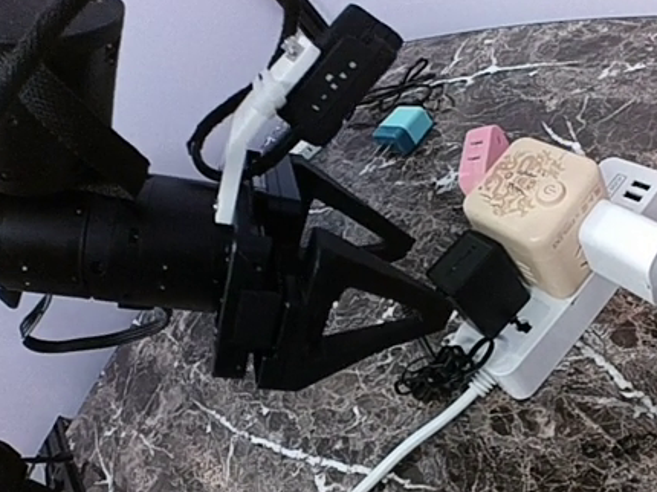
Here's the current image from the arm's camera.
For the black adapter located at (x=475, y=272), the width is 5.0 cm.
The black adapter located at (x=475, y=272) lies at a distance from the beige cube adapter located at (x=530, y=203) of about 4.3 cm.
